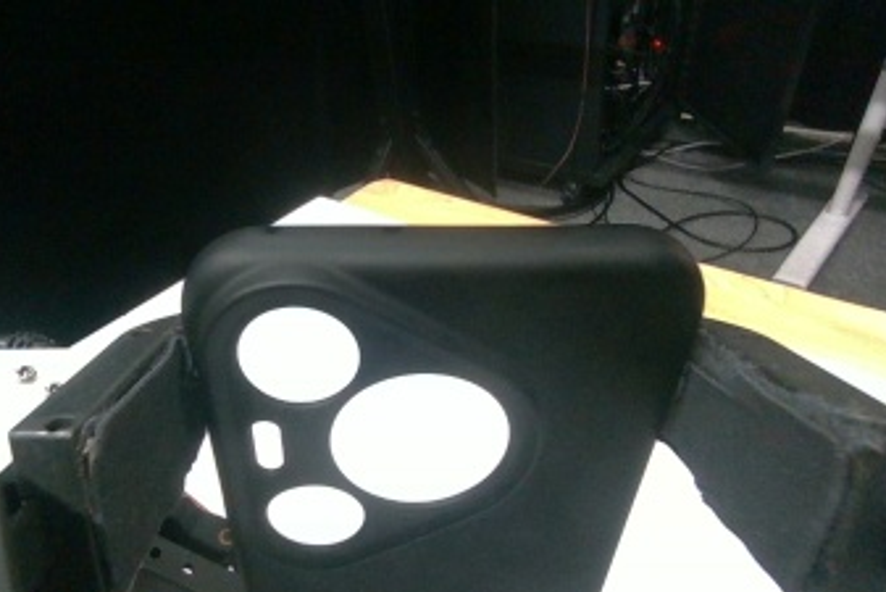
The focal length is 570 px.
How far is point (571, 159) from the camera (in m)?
1.604
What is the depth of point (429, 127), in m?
1.602
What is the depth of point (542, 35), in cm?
139.1
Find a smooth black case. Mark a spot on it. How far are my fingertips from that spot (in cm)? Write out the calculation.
Where the fingertips would meet: at (420, 347), depth ~ 11.2 cm
Smooth black case: at (548, 311), depth ~ 8.0 cm
Ahead = object depth - fingertip depth = 8.0 - 11.2 = -3.2 cm
Right of the fingertips ~ 1.6 cm
Down from the fingertips ~ -0.7 cm
Straight-line distance = sqrt(ahead**2 + right**2 + down**2) = sqrt((-3.2)**2 + 1.6**2 + (-0.7)**2) = 3.6 cm
